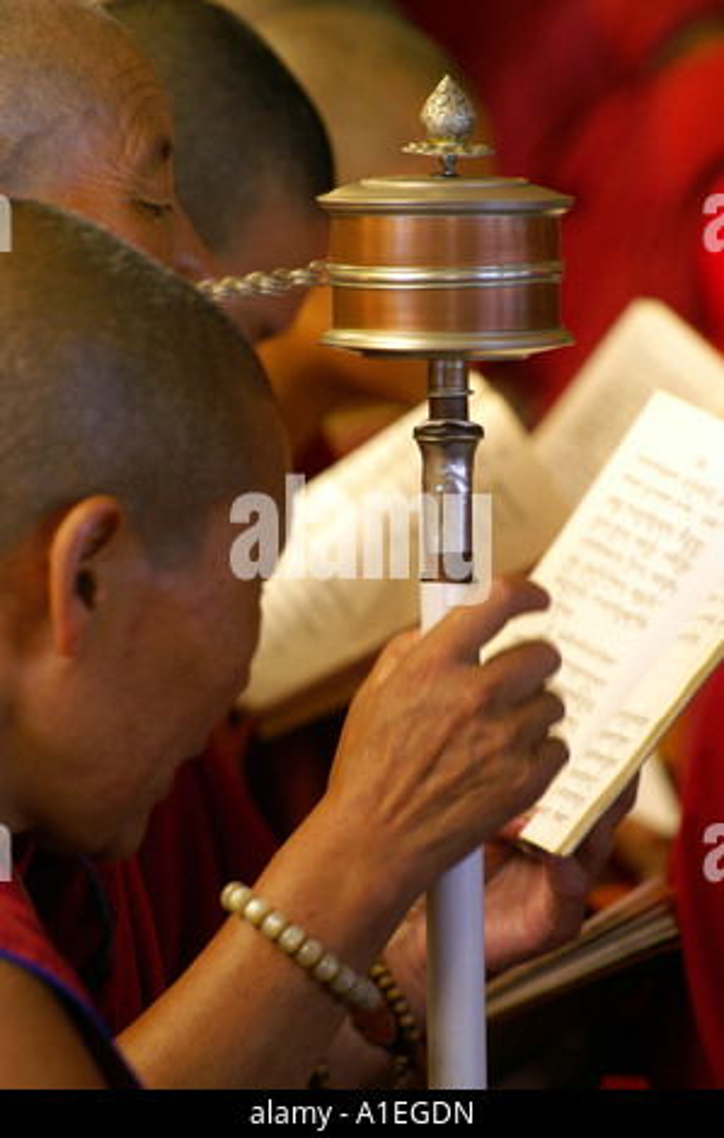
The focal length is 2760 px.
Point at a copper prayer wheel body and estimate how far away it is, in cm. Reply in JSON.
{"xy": [446, 267], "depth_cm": 104.0}
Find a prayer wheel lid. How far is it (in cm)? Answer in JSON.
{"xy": [446, 182], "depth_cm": 105.1}
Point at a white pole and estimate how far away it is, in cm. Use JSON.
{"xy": [456, 935], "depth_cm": 108.8}
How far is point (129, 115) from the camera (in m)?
1.321
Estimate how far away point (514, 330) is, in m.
1.055
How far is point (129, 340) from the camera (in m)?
0.970
